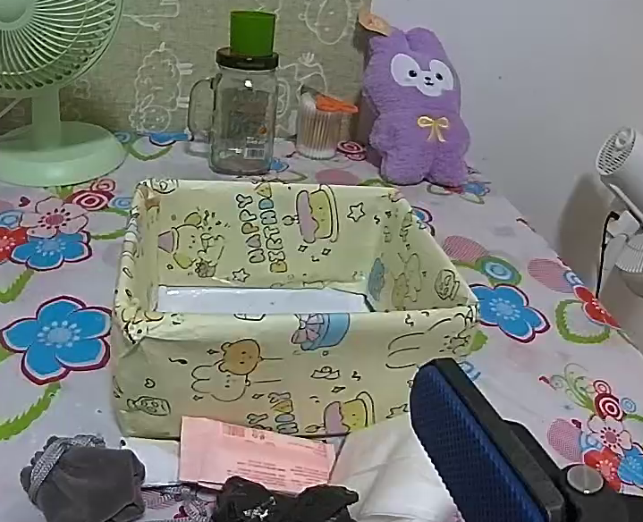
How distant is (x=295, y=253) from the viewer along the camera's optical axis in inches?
16.34

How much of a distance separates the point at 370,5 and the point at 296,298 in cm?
47.6

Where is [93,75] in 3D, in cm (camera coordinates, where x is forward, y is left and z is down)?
(66.5, 30.1, -25.0)

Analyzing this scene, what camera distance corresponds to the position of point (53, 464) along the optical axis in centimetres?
23.2

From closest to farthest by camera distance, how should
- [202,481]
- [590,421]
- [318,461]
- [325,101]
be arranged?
1. [202,481]
2. [318,461]
3. [590,421]
4. [325,101]

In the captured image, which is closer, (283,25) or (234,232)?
(234,232)

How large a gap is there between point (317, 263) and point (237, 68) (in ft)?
0.89

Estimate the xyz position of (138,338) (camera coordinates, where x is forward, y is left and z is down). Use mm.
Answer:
(243, 83, 37)

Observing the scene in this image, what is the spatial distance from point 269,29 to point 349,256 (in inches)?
11.70

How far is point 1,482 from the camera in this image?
0.815 feet

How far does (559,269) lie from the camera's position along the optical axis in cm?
55.5

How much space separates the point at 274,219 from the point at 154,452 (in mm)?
190

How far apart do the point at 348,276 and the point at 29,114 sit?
0.51 m

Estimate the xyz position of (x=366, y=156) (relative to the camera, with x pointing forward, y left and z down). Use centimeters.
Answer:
(73.9, -6.3, -13.8)

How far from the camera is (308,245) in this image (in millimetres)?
415

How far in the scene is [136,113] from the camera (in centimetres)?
70.6

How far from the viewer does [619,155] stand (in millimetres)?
763

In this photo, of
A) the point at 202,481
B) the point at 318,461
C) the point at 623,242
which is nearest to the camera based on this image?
the point at 202,481

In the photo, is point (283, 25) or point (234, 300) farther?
point (283, 25)

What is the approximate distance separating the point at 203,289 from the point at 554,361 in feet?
0.95

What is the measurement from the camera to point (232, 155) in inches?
24.19

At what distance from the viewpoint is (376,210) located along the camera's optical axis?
0.42 m

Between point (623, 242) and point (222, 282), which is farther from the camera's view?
point (623, 242)
